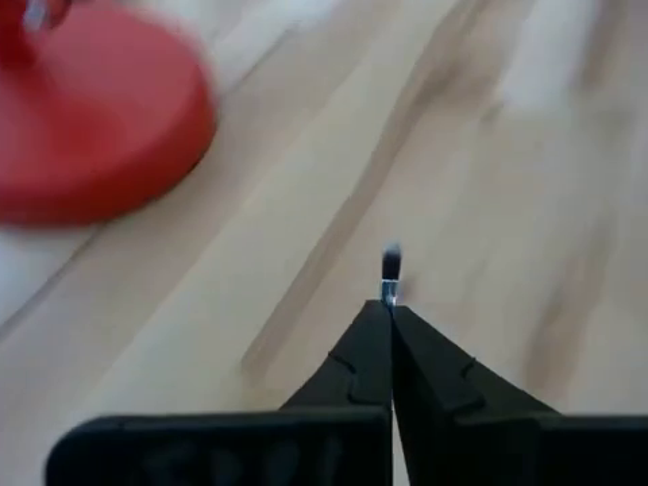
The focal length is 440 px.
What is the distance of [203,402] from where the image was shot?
0.174 m

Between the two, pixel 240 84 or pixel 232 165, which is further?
pixel 240 84

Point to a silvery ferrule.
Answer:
[389, 293]

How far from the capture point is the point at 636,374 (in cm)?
18.5

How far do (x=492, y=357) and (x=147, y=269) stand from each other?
0.159 m

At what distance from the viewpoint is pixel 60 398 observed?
6.81 inches

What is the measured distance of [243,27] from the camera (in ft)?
0.978

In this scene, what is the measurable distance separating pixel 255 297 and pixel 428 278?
8.1cm

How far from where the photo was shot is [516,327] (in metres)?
0.195

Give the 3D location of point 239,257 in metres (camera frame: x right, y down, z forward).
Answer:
(-0.039, 0.007, 0.208)

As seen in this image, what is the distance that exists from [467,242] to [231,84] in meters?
0.168

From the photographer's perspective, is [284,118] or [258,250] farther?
[284,118]

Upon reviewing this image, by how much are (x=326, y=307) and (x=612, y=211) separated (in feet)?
0.556

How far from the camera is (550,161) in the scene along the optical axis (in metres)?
0.249

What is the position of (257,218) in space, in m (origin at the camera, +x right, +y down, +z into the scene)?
(-0.033, -0.012, 0.220)

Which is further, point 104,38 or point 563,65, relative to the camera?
point 563,65

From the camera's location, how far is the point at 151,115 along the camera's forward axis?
0.703ft

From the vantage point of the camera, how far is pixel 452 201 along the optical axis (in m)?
0.230
